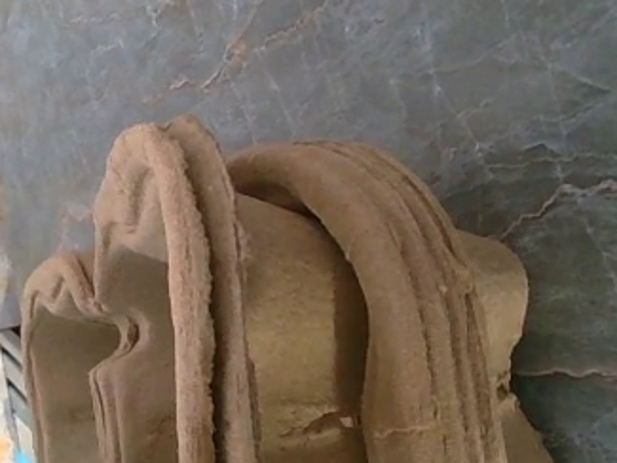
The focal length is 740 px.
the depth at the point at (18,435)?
The point at (18,435) sits about 59.6 cm away.
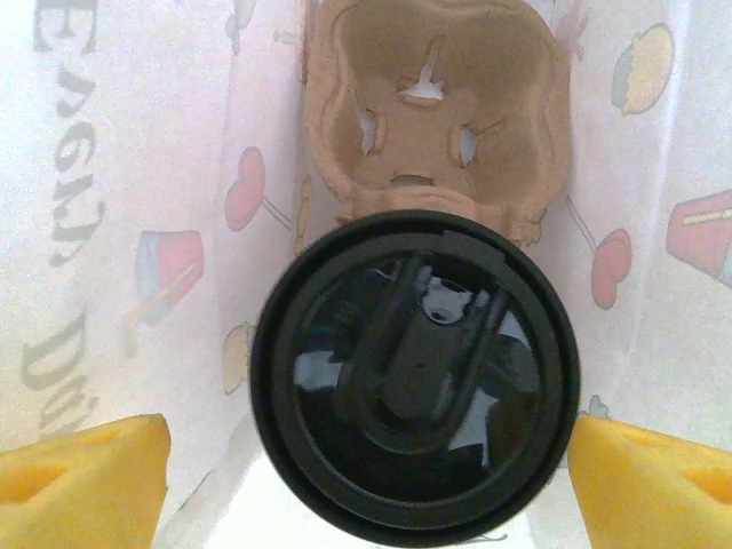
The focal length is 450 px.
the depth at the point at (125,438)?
The point at (125,438) sits about 7.8 cm away.
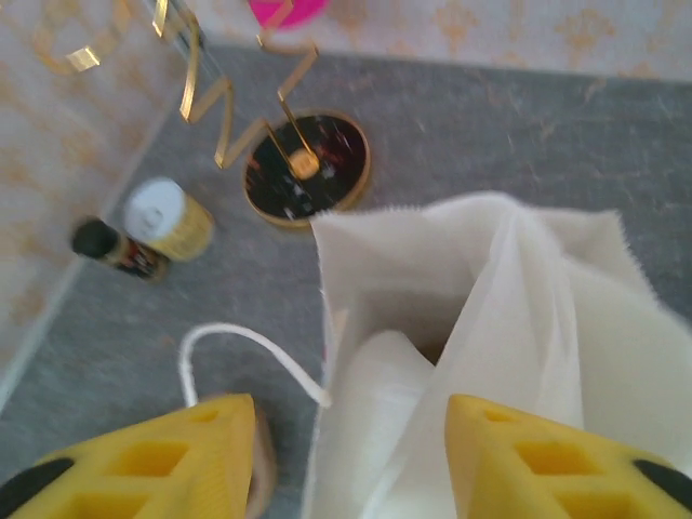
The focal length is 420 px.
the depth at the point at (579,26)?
The point at (579,26) sits about 45.3 cm away.
